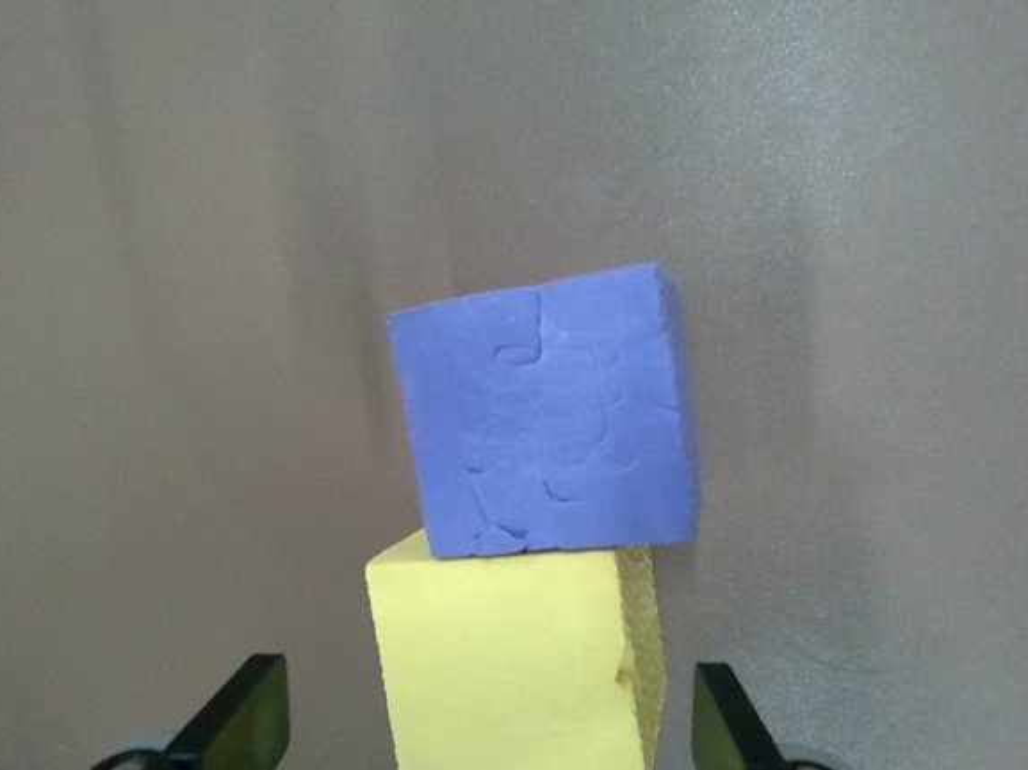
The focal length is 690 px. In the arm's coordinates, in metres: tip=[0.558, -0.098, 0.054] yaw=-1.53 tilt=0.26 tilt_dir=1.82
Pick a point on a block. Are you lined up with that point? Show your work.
Block: at (522, 660)
Going straight down, the gripper lands at: (491, 696)
Gap right in the picture ≈ 0.008 m
Gap up in the picture ≈ 0.010 m
Picture right, in the arm's axes = (cos(yaw), sin(yaw)) = (cos(-1.53), sin(-1.53)) = (0.041, -0.999)
Picture up, in the arm's axes = (-sin(yaw), cos(yaw)) = (0.999, 0.041)
Move = gap right × picture right + gap up × picture up = 0.008 × (0.041, -0.999) + 0.010 × (0.999, 0.041) = (0.010, -0.008) m
Target = tip + move = (0.558, -0.098) + (0.010, -0.008) = (0.568, -0.106) m
Length of the move = √(0.010² + (-0.008)²) = 0.013 m
Lined up (within 0.02 m)? 0.013 < 0.02, so yes
